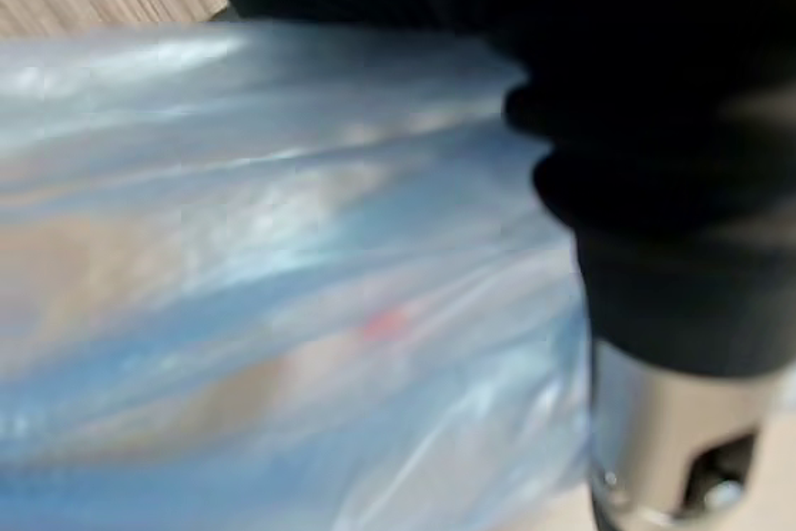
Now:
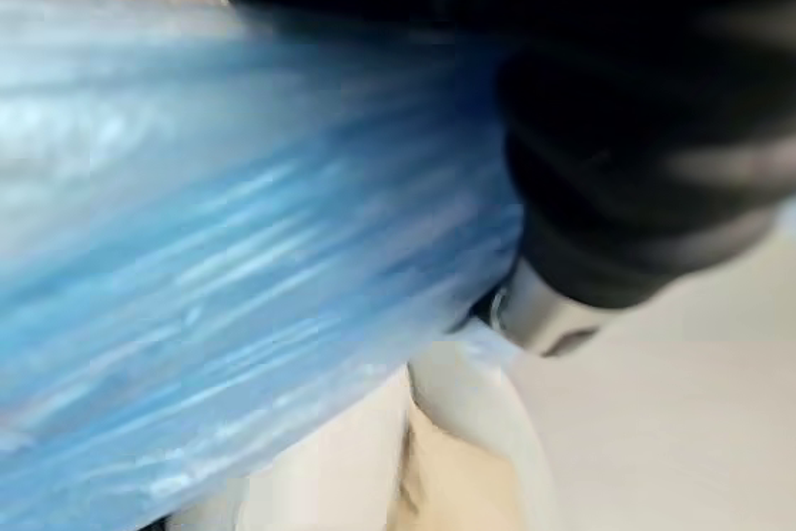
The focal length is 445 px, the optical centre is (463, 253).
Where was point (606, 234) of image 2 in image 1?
on the gripper
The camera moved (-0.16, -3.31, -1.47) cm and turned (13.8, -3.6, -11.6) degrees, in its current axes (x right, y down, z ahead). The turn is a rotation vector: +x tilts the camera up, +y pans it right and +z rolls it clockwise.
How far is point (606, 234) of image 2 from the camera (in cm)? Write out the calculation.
Same point in image 1: it moves with the camera, so can't triangulate
Depth ≈ 6.8 cm
